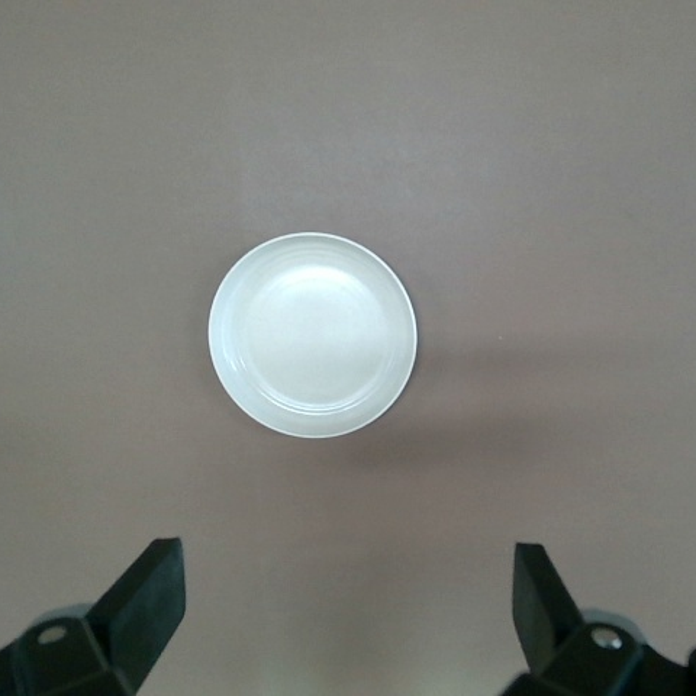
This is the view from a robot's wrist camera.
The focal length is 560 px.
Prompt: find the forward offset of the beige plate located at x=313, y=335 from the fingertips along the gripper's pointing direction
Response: Roughly 15.6 inches ahead of the tips.

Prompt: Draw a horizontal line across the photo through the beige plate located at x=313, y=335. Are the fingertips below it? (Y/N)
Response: Y.

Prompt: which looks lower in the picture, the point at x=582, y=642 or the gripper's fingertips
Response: In the picture, the point at x=582, y=642 appears lower than the gripper's fingertips.

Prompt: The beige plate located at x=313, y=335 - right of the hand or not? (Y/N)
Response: N

